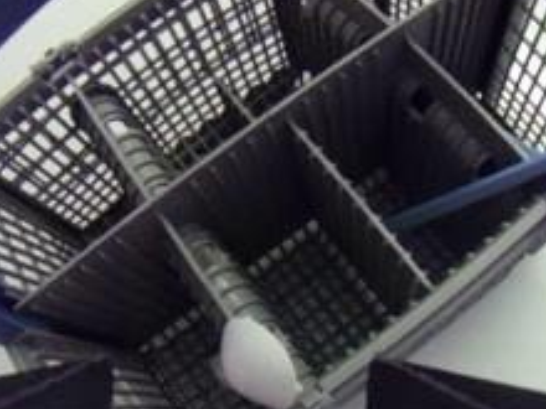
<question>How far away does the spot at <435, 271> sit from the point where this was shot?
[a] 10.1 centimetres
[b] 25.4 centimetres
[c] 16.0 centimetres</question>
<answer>b</answer>
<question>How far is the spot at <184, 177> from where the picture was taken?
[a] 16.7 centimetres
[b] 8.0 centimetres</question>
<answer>a</answer>
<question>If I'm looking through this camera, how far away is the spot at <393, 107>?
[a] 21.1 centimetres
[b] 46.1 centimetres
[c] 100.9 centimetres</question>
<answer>a</answer>
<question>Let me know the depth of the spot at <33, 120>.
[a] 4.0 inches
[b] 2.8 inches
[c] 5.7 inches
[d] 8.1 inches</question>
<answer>d</answer>
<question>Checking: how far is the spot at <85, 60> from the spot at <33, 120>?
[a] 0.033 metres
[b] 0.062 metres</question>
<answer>a</answer>
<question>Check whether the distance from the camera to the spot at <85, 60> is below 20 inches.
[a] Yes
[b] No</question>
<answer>a</answer>
